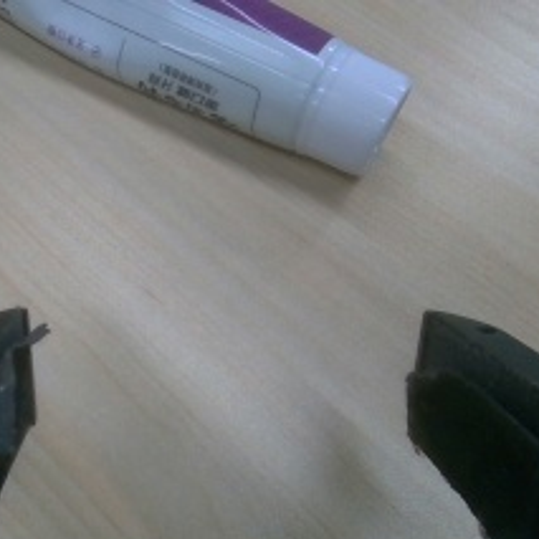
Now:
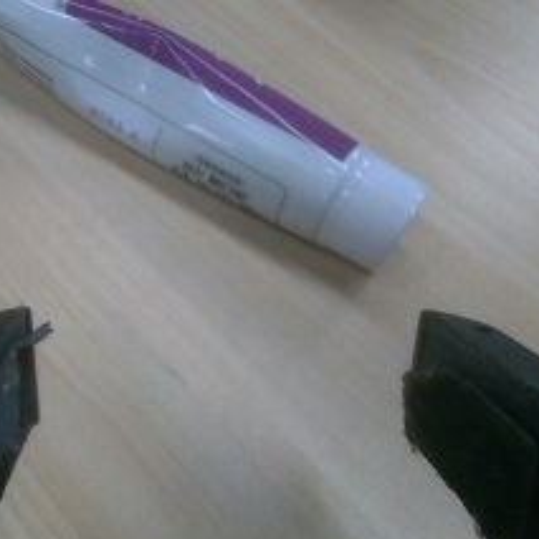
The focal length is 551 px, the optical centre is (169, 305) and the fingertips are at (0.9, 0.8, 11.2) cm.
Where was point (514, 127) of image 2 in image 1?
[501, 24]
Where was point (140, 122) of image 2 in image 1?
[101, 35]
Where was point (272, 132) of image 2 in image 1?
[238, 30]
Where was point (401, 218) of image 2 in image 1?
[383, 116]
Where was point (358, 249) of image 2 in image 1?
[339, 154]
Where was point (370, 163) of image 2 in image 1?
[346, 55]
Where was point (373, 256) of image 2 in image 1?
[356, 161]
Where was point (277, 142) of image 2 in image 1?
[245, 42]
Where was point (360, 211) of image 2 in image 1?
[339, 111]
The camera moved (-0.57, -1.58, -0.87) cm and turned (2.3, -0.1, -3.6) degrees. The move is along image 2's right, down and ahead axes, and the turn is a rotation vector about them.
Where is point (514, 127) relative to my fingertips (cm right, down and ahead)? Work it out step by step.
Same point in image 1: (501, 24)
Lens distortion: small
Without the rotation = (501, 24) rotated by (-2.3, 0.1, 3.6) degrees = (512, 72)
Shift in y = 72 - 127 = -55 px
Pixels from centre = 72 - 305 = -233 px
Depth = (focal length · move down - pixels from centre · move ahead) / shift = (551 · (-1.58) - (-233) · (-0.87)) / (-55) = (-870.58 - 202.71) / (-55) = -1073.29 / (-55) = 19.5 cm
Right of the camera ≈ 12.4 cm
Down from the camera ≈ -6.4 cm
Offset = (right, down, depth) - fingertips = (12.4, -6.4, 19.5) - (0.9, 0.8, 11.2) = (11.5, -7.2, 8.3) cm
Between the fingers? no
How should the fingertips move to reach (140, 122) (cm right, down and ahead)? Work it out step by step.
Same point in image 1: (101, 35)
Lens distortion: small
Without the rotation = (101, 35) rotated by (-2.3, 0.1, 3.6) degrees = (119, 58)
Shift in y = 58 - 122 = -64 px
Pixels from centre = 58 - 305 = -247 px
Depth = (focal length · move down - pixels from centre · move ahead) / shift = (551 · (-1.58) - (-247) · (-0.87)) / (-64) = (-870.58 - 214.89) / (-64) = -1085.47 / (-64) = 17.0 cm
Right of the camera = (x - centre x) · depth / focal length = (140 - 169) · 17.0 / 551 = -0.9 cm
Down from the camera = (y - centre y) · depth / focal length = (122 - 305) · 17.0 / 551 = -5.6 cm
Offset = (right, down, depth) - fingertips = (-0.9, -5.6, 17.0) - (0.9, 0.8, 11.2) = (-1.8, -6.4, 5.8) cm
Between the fingers? no
